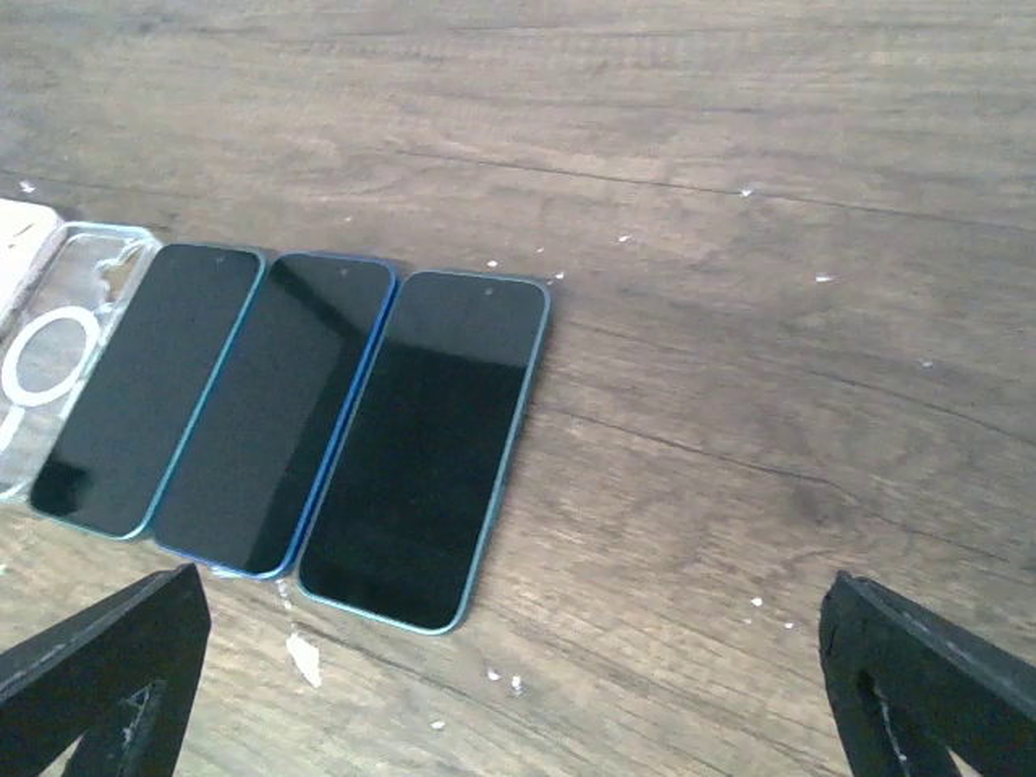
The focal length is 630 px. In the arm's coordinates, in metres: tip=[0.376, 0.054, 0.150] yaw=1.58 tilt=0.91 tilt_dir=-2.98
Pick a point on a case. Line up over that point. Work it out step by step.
Case: at (55, 335)
Going straight down, the gripper lands at: (597, 661)
Gap right in the image: about -0.278 m
Gap up in the image: about 0.158 m
Image right, in the arm's axes = (cos(yaw), sin(yaw)) = (cos(1.58), sin(1.58)) = (-0.009, 1.000)
Image up, in the arm's axes = (-sin(yaw), cos(yaw)) = (-1.000, -0.009)
Move = gap right * image right + gap up * image up = -0.278 * (-0.009, 1.000) + 0.158 * (-1.000, -0.009) = (-0.155, -0.279) m
Target = tip + move = (0.376, 0.054) + (-0.155, -0.279) = (0.221, -0.225) m
Length of the move = sqrt((-0.155)^2 + (-0.279)^2) = 0.319 m
Already lined up (within 0.02 m)? 0.319 >= 0.02, so no
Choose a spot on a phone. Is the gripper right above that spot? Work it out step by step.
Phone: at (405, 513)
Going straight down, the gripper lands at: (597, 661)
Gap right in the image: about -0.070 m
Gap up in the image: about 0.052 m
Image right, in the arm's axes = (cos(yaw), sin(yaw)) = (cos(1.58), sin(1.58)) = (-0.009, 1.000)
Image up, in the arm's axes = (-sin(yaw), cos(yaw)) = (-1.000, -0.009)
Move = gap right * image right + gap up * image up = -0.070 * (-0.009, 1.000) + 0.052 * (-1.000, -0.009) = (-0.051, -0.070) m
Target = tip + move = (0.376, 0.054) + (-0.051, -0.070) = (0.325, -0.016) m
Length of the move = sqrt((-0.051)^2 + (-0.070)^2) = 0.087 m
Lined up (within 0.02 m)? 0.087 >= 0.02, so no
